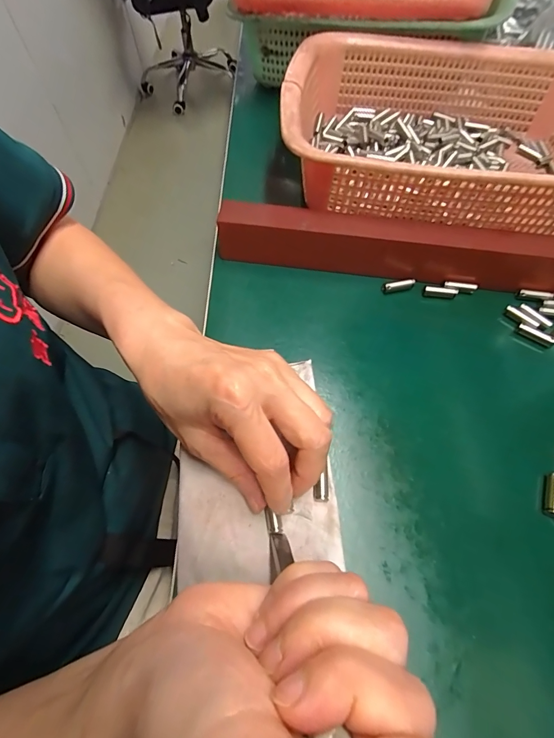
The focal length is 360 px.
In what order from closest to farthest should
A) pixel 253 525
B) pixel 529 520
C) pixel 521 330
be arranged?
pixel 253 525, pixel 521 330, pixel 529 520

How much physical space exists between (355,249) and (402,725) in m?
0.267

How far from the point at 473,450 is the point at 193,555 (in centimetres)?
56.1

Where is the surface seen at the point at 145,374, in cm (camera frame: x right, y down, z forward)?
(-7.2, 0.4, 19.4)

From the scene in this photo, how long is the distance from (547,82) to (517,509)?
21.06 inches

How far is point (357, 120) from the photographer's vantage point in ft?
1.290

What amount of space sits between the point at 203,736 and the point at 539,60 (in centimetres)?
54.3

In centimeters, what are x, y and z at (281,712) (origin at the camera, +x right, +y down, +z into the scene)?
(0.1, 9.0, 9.1)

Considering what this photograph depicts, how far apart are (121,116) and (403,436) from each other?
225.6cm

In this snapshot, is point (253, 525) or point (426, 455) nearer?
point (253, 525)

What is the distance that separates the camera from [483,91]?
0.379 metres

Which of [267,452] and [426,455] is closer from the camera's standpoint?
[267,452]

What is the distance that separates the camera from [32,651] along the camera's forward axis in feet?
0.746

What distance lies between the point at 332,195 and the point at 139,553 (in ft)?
1.110

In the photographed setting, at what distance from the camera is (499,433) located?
572mm

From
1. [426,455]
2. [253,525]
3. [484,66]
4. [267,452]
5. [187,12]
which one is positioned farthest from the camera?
[187,12]

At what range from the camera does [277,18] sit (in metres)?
0.380

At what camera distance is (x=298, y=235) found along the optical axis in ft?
0.897

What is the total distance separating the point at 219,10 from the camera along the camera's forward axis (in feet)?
6.657

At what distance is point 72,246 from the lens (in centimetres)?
26.9

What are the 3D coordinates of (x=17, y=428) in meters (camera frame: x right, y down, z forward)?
(-0.131, 0.030, 0.178)

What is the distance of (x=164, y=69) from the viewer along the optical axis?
2.142 meters
